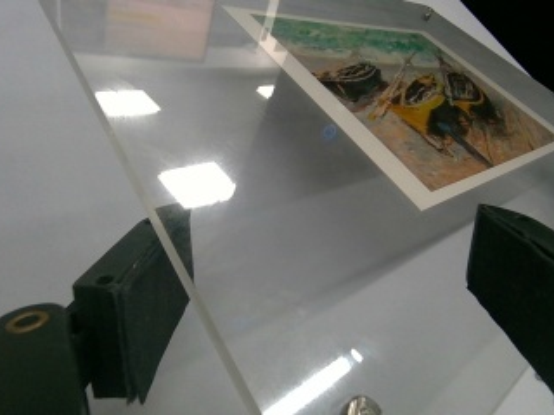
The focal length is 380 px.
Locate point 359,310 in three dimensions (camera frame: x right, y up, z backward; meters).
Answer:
(0.034, -0.043, -0.156)

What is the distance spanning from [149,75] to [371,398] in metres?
0.168

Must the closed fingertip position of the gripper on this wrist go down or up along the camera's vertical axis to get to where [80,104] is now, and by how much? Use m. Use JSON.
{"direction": "up", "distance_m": 0.049}

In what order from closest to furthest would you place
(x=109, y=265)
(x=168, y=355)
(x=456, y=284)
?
(x=109, y=265)
(x=168, y=355)
(x=456, y=284)

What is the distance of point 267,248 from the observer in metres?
0.145

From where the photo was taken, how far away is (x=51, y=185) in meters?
0.131

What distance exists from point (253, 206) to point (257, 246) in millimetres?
19

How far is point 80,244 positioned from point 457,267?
0.582ft

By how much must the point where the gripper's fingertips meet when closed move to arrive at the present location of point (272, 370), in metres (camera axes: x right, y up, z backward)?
(-0.015, -0.049, -0.016)

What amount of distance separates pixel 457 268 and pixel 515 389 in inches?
2.39

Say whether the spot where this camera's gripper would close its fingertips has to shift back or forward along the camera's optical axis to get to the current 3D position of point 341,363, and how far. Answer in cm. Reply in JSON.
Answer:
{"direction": "forward", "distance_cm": 2.8}

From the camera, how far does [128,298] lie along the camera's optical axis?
2.51 inches

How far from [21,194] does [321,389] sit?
0.122m

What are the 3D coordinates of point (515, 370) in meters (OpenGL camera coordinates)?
(0.115, -0.079, -0.177)

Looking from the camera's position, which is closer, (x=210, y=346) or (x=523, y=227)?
(x=523, y=227)

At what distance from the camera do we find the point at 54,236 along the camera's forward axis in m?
0.123

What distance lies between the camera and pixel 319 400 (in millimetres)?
131

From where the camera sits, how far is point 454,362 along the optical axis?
0.164m

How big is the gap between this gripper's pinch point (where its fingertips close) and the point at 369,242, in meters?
0.070

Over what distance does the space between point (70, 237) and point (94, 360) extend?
0.072 meters

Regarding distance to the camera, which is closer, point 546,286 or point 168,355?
point 546,286

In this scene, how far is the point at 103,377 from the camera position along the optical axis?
6.6 cm

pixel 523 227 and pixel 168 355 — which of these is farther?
pixel 168 355

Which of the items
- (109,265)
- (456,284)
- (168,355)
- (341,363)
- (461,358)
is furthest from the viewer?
(456,284)

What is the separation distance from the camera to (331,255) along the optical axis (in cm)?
16.2

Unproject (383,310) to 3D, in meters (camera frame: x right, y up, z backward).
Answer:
(0.046, -0.045, -0.161)

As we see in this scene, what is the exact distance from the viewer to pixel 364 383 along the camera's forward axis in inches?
5.56
